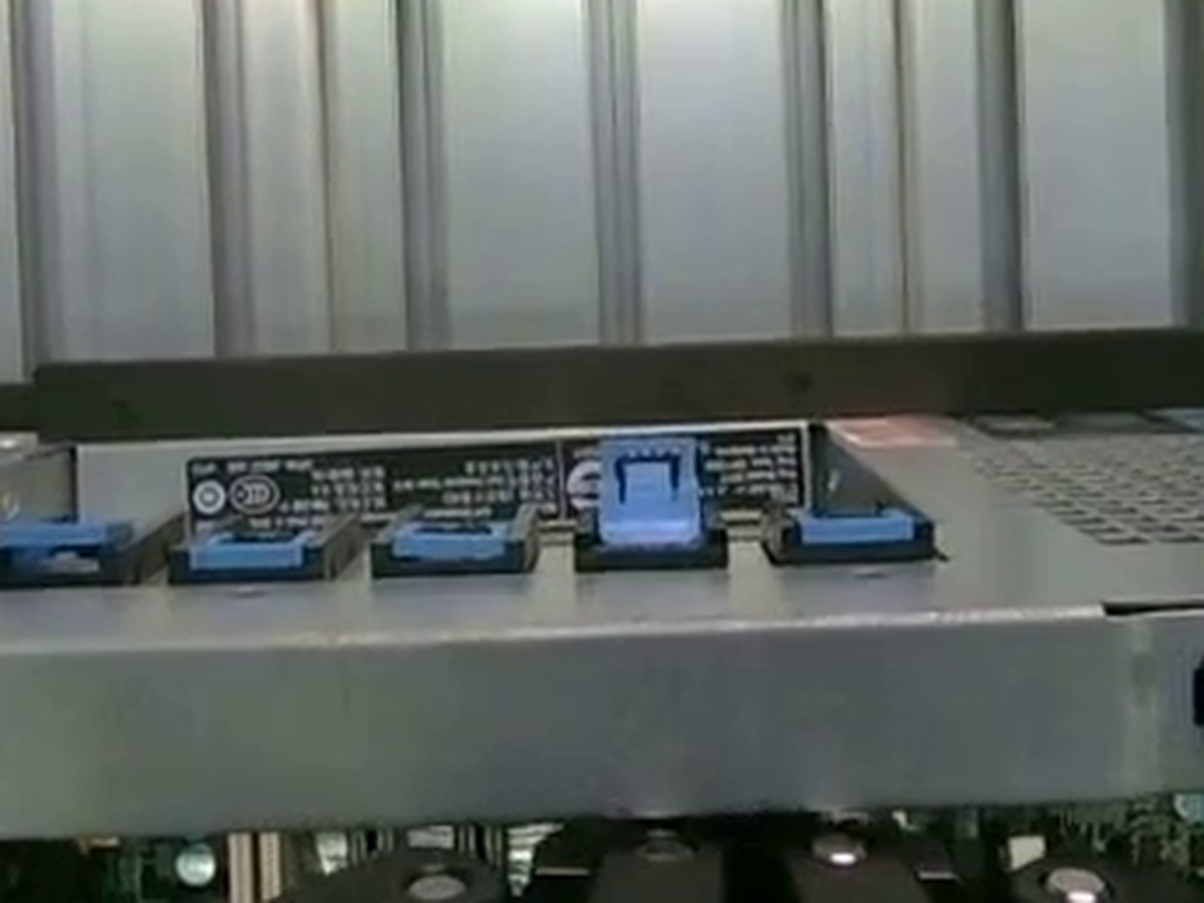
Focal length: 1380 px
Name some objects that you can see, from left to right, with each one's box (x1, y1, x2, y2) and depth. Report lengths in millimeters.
- blue black latch module: [168, 518, 364, 584]; 137 mm
- blue black latch module: [371, 504, 539, 578]; 138 mm
- blue black latch module: [574, 438, 728, 574]; 146 mm
- blue black latch module: [763, 504, 938, 567]; 138 mm

